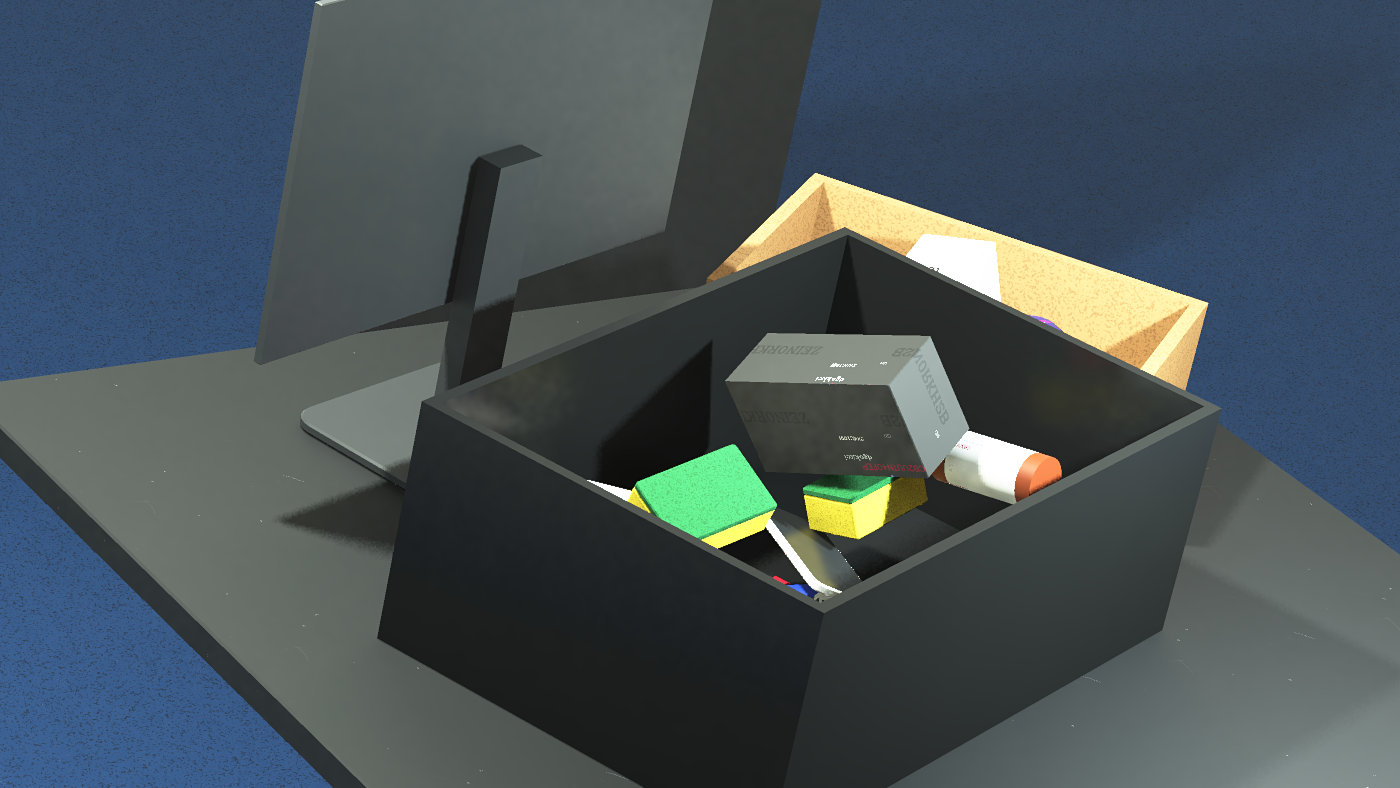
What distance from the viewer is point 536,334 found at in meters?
4.628

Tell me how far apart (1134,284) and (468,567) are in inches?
37.54

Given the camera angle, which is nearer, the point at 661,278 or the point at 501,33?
the point at 501,33

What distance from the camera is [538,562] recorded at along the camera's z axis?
3.942 meters

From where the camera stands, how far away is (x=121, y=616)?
564.5 cm

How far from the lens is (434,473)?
398.3 centimetres

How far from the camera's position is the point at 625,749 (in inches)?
155.09

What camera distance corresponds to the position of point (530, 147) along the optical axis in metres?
4.323

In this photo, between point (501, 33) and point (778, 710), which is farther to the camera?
point (501, 33)

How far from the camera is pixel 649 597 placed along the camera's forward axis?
152.90 inches

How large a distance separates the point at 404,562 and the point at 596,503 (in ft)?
0.705

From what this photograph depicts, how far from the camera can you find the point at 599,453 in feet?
13.838

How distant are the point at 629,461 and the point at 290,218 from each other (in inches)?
15.01

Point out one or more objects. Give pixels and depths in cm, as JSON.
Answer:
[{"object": "phone", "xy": [812, 554], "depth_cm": 418.6}, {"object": "bottle", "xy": [997, 468], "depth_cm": 417.3}]

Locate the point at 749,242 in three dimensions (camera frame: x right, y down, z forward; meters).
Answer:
(0.046, -0.140, 4.610)

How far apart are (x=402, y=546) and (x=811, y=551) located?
1.227 ft

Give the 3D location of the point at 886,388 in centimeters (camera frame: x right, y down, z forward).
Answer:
(15.4, -0.5, 411.7)

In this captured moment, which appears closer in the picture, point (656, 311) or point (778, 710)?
point (778, 710)
